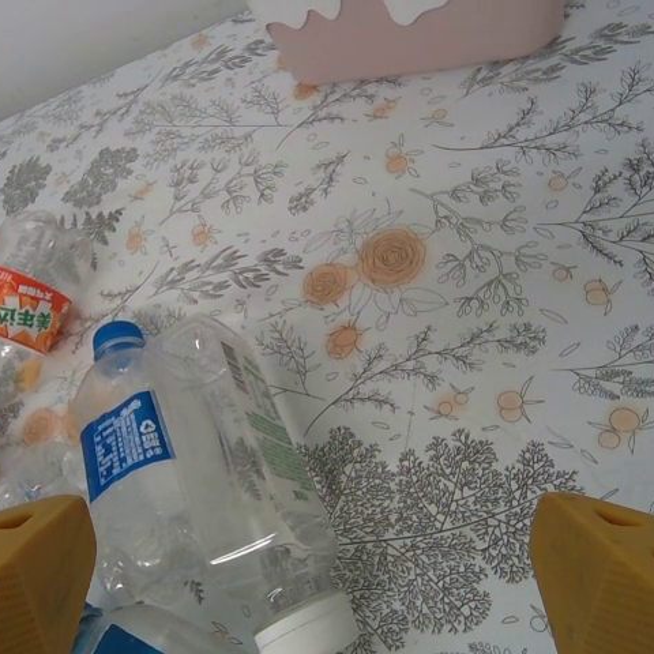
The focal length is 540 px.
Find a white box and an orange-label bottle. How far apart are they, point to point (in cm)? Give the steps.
White box: at (416, 29), depth ≈ 31.4 cm
Orange-label bottle: at (8, 307), depth ≈ 33.4 cm
Offset across the image ≈ 30.0 cm
Depth offset = 33.4 − 31.4 = 2.0 cm
Distance = √(offset across the image² + depth offset²) = √(30.0² + 2.0²) = 30.1 cm
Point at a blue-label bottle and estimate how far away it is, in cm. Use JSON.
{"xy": [128, 447], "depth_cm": 25.2}
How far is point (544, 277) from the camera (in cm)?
27.0
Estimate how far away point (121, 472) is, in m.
0.246
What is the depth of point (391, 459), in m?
0.263
